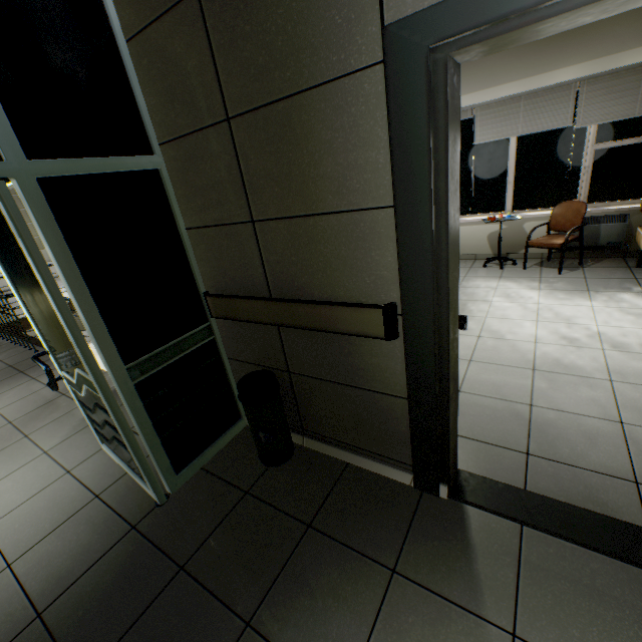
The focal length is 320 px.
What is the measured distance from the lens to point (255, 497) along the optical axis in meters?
2.05

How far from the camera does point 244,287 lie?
2029 mm

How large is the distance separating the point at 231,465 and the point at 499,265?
514cm

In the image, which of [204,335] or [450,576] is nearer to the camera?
[450,576]

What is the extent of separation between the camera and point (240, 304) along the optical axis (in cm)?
204

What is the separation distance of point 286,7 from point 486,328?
10.8 ft

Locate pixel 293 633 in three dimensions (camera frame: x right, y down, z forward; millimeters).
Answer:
(-120, 1360, 1397)

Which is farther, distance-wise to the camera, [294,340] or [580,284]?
[580,284]

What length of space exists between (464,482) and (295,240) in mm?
1692

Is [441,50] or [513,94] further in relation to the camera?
[513,94]

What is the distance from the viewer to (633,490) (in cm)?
171

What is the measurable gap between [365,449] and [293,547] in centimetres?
67

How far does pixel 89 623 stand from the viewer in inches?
61.4

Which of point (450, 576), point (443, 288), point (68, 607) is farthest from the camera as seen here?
point (68, 607)

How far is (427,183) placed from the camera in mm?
1194

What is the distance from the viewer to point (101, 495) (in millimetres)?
2275

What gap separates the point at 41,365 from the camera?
2.08 m

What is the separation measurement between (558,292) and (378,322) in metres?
3.73

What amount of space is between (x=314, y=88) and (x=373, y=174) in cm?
41

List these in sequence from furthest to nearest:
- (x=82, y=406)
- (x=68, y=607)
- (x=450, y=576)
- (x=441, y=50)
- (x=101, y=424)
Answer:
(x=82, y=406) → (x=101, y=424) → (x=68, y=607) → (x=450, y=576) → (x=441, y=50)

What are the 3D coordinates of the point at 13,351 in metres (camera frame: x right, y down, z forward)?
(-5.18, 0.52, 5.41)

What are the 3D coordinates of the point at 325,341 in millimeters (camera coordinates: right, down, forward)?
(26, 119, 1852)

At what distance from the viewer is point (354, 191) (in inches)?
54.5
